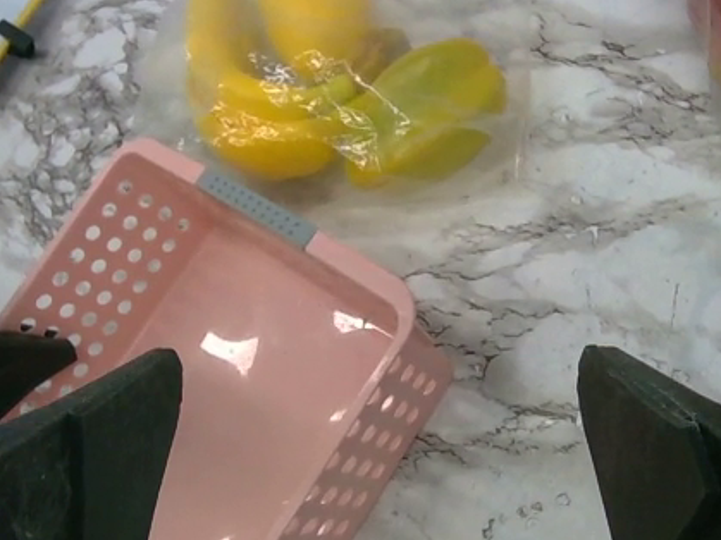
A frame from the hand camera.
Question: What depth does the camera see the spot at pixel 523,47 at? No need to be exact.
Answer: 38 centimeters

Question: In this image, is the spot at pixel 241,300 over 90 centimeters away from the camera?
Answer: no

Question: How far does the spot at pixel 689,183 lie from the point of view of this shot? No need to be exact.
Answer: 31 centimeters

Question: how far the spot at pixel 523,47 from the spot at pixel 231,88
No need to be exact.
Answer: 17 centimeters

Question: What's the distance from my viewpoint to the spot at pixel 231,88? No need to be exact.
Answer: 37 centimeters

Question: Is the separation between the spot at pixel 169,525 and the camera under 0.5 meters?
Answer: yes

